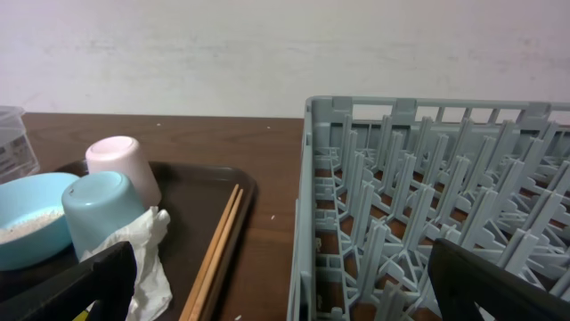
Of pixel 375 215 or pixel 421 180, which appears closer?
pixel 375 215

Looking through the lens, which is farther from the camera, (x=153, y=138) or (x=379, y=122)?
(x=153, y=138)

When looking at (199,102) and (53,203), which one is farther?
(199,102)

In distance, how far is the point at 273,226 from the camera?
33.8cm

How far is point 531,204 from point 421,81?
288 mm

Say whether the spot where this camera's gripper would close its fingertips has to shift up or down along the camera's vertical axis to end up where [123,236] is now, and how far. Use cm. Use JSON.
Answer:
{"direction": "down", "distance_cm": 3.2}

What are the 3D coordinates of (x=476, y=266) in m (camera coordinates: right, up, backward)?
(0.050, -0.027, -0.073)

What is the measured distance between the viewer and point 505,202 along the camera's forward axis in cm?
34.2

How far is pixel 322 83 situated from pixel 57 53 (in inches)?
21.14

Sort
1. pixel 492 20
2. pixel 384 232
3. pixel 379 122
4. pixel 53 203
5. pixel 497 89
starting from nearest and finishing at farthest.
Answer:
pixel 384 232
pixel 53 203
pixel 379 122
pixel 492 20
pixel 497 89

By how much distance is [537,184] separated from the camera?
1.245ft

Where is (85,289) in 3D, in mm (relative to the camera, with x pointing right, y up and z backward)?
(-47, -31, -68)

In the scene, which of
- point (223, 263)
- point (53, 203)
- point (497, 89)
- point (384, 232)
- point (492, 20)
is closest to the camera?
point (384, 232)

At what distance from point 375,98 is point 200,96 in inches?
14.09

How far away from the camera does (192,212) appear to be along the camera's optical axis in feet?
1.168

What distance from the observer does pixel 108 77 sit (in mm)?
593

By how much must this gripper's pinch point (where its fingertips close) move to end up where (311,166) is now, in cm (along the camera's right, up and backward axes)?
(2.7, 2.9, -17.0)

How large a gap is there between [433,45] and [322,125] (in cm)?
27.0

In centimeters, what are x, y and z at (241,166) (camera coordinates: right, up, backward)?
(-6.3, -1.1, -45.1)

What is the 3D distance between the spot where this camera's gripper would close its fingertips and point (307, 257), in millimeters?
84

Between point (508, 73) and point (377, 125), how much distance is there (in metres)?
0.320

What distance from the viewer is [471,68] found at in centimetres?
53.3

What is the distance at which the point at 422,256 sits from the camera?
0.921 feet

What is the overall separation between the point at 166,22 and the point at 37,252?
1.413 ft

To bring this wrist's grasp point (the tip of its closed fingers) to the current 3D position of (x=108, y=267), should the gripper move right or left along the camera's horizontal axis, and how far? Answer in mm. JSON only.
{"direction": "left", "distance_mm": 46}

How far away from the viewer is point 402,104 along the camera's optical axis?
1.303 feet

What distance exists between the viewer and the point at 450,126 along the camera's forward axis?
0.390 meters
